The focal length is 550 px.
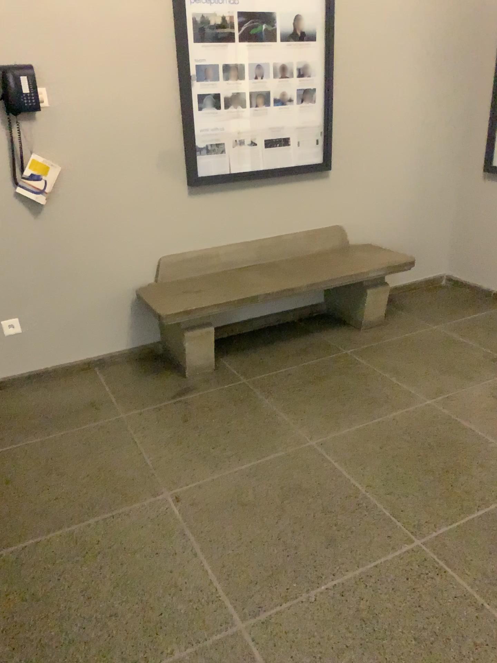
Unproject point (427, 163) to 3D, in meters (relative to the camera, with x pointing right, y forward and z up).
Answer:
(1.27, 3.91, 1.14)

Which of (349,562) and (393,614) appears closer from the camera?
(393,614)

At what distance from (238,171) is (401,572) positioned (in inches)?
93.4

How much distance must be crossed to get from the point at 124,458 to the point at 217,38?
2.25 metres

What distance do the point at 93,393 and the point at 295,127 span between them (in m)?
1.99

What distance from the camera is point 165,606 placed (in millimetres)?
1712

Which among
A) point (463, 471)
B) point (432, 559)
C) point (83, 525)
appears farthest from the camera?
point (463, 471)

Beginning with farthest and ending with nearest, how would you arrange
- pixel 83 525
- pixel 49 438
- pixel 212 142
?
pixel 212 142 > pixel 49 438 > pixel 83 525

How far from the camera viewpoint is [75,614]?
1.70m

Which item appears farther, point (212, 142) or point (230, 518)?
point (212, 142)

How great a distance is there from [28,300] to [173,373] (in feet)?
2.91

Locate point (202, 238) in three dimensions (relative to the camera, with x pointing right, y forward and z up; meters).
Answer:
(-0.28, 3.37, 0.52)

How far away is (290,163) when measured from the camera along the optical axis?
3.45 m

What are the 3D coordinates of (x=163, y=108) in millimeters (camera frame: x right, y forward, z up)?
(-459, 3002, 1172)

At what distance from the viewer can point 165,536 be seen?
6.52 feet

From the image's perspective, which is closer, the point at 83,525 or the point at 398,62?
the point at 83,525

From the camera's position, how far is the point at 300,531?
1.98 m

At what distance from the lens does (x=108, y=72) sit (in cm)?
282

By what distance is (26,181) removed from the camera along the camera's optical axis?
2.77 m

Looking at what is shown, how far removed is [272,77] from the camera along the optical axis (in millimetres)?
3209

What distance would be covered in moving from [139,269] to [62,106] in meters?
0.96

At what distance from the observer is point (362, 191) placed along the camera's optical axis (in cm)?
377

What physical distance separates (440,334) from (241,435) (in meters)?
1.61
